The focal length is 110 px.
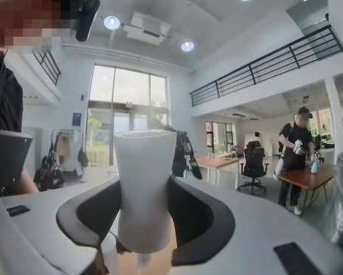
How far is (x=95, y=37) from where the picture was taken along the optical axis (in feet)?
10.013

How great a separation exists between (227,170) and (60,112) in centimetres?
721.3

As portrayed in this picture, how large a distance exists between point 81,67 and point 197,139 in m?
6.880

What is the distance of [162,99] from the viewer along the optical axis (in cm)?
573.5

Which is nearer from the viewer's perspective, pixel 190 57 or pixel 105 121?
pixel 105 121

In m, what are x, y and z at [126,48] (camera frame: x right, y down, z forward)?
(-1.881, -4.028, 3.840)

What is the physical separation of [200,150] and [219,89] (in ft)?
11.279

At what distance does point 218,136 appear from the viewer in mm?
7875

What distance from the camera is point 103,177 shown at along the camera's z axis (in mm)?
1494

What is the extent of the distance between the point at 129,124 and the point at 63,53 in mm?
4464

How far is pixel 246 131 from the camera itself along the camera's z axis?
8056mm

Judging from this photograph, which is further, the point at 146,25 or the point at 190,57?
the point at 190,57

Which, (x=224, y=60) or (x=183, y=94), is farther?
(x=183, y=94)

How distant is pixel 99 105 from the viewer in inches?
153.74

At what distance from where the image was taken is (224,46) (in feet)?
13.763

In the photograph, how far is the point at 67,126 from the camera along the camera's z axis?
2994 mm

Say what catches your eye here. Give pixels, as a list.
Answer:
- thin dip tube (138, 273)

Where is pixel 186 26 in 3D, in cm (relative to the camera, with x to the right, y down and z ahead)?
(96.0, -486.1, 370.8)
